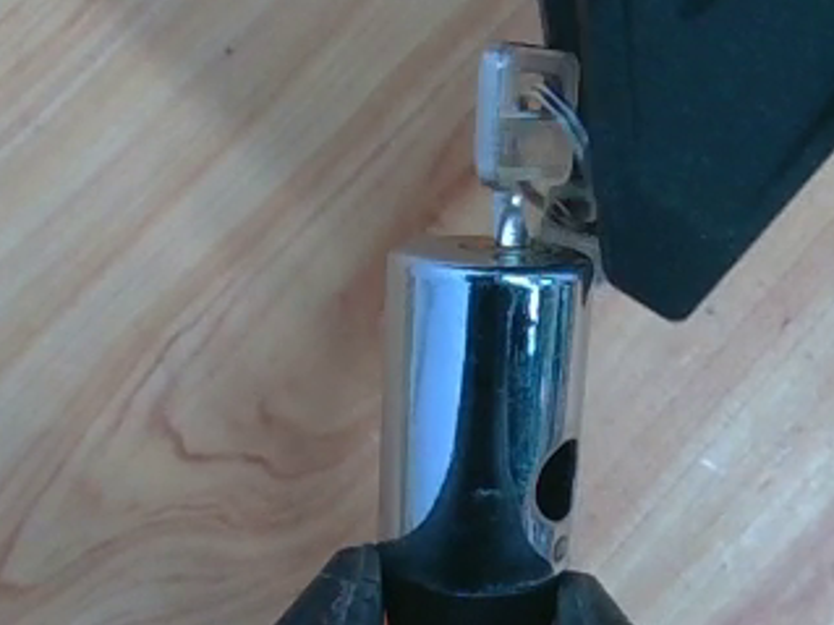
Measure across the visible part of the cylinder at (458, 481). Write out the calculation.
True size ≈ 2.3 cm
Opposite edges: (383, 479), (574, 486)
Apparent size = √((574 − 383)² + (486 − 479)²) = 191 px
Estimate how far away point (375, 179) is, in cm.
21.2
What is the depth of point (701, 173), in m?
0.125
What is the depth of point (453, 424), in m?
0.128
